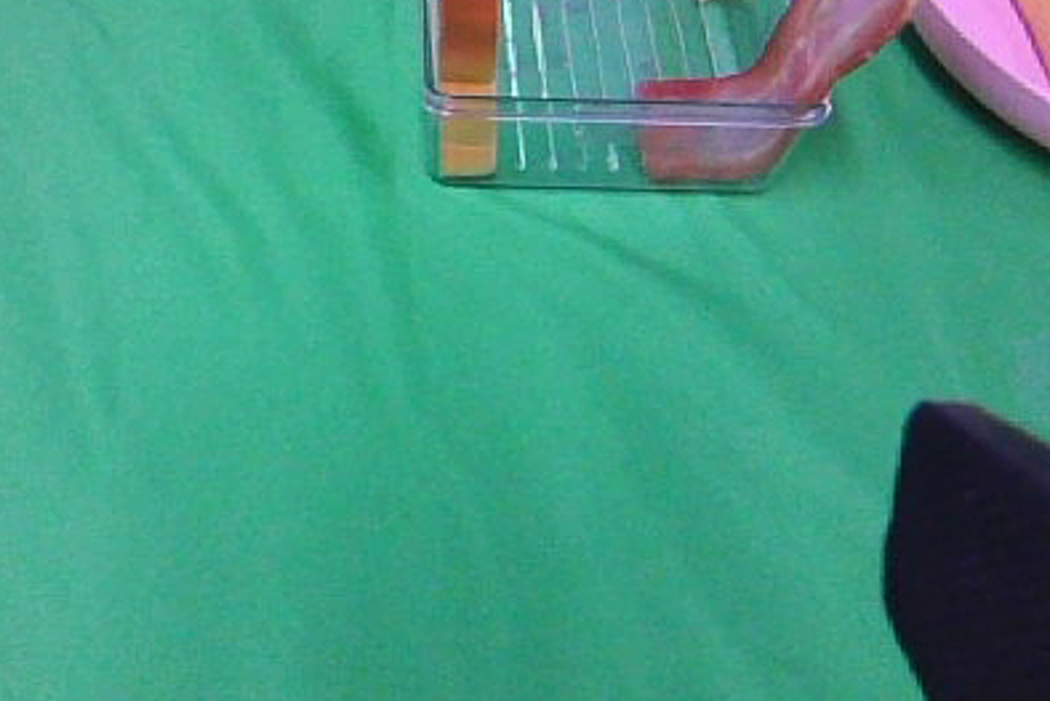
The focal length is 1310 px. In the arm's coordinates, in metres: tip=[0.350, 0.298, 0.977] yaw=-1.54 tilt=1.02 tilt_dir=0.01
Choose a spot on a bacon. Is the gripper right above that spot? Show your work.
Bacon: pixel (856, 3)
Spot straight below the gripper: below the picture
Offset right in the picture ≈ 0.165 m
Offset up in the picture ≈ 0.244 m
Picture right, in the arm's axes = (cos(yaw), sin(yaw)) = (cos(-1.54), sin(-1.54)) = (0.031, -1.000)
Picture up, in the arm's axes = (-sin(yaw), cos(yaw)) = (1.000, 0.031)
Move = offset right × picture right + offset up × picture up = 0.165 × (0.031, -1.000) + 0.244 × (1.000, 0.031) = (0.249, -0.157) m
Target = tip + move = (0.350, 0.298) + (0.249, -0.157) = (0.599, 0.141) m
Distance to move = √(0.249² + (-0.157)²) = 0.294 m
Lined up (within 0.02 m)? 0.294 ≥ 0.02, so no
